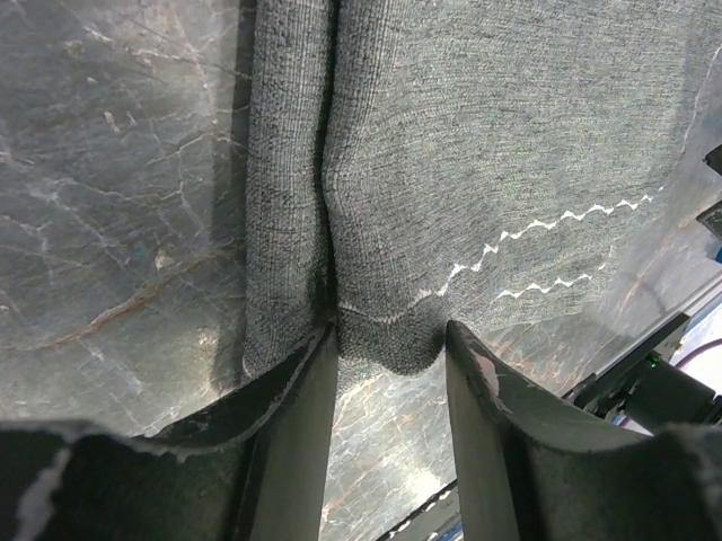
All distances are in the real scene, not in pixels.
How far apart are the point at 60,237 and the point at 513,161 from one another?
0.141 metres

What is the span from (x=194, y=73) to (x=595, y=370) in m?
0.378

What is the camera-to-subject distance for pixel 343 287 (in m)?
0.136

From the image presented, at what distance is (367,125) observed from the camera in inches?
4.70

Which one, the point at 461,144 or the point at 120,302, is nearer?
the point at 120,302

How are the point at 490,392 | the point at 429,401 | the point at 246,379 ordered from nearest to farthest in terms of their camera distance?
the point at 490,392 < the point at 246,379 < the point at 429,401

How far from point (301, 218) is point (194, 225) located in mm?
25

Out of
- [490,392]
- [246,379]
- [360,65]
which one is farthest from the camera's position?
[246,379]

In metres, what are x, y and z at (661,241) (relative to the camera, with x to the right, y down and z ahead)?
(0.215, -0.021, 0.333)

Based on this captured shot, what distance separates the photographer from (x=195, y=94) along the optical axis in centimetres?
10.4

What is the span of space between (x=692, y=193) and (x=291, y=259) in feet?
1.059

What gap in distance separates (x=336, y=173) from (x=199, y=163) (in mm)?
32

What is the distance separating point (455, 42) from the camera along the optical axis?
13.2 cm

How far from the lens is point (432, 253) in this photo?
0.153 m

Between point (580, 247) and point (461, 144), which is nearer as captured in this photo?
point (461, 144)

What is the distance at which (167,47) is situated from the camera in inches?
3.83

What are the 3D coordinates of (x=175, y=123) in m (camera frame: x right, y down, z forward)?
(-0.039, -0.031, 0.105)

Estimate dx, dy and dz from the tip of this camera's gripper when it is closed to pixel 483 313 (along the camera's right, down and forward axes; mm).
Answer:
(45, 0, 61)

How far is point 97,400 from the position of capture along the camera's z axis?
12.5 cm

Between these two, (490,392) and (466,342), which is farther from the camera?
(466,342)

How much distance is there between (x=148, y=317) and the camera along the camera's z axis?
4.82 inches

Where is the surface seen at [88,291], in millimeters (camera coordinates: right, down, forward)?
(-60, 5, 111)

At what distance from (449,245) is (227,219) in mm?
75

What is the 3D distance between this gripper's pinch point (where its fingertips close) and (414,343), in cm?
1.1

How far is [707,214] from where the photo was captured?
225 mm

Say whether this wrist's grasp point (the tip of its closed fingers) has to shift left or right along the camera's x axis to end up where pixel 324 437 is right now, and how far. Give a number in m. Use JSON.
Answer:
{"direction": "left", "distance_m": 0.018}

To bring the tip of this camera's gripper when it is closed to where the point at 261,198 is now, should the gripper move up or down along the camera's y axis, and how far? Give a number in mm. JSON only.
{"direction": "up", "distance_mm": 36}
